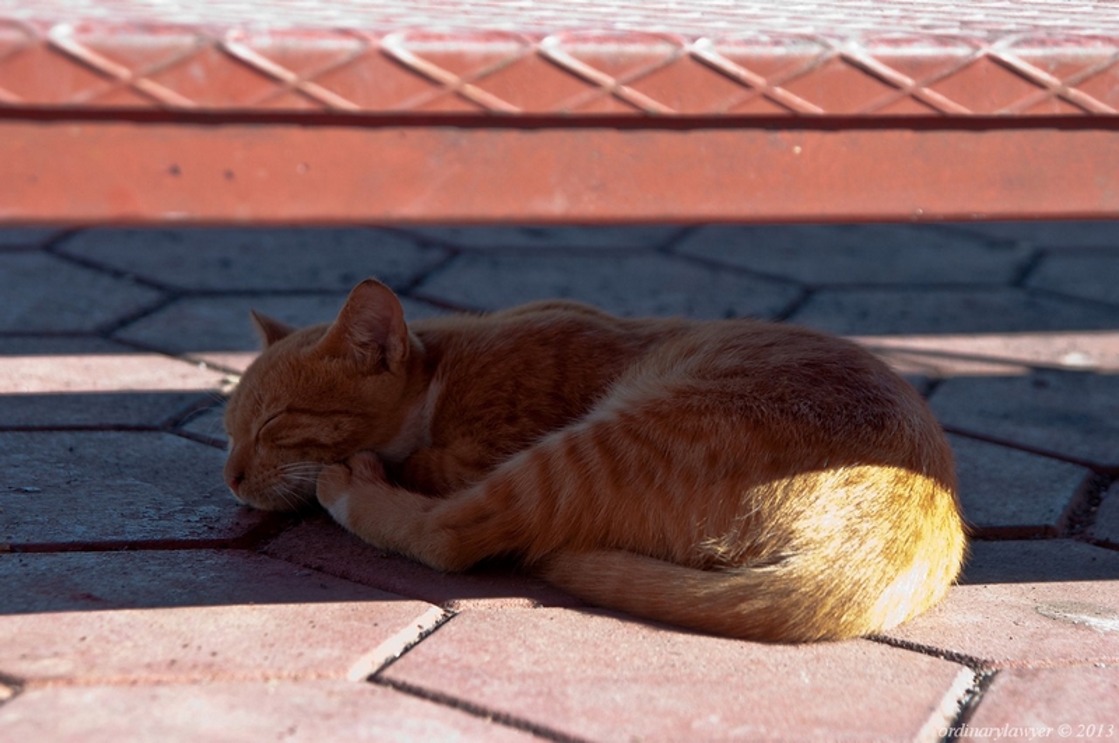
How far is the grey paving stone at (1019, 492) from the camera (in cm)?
271.7
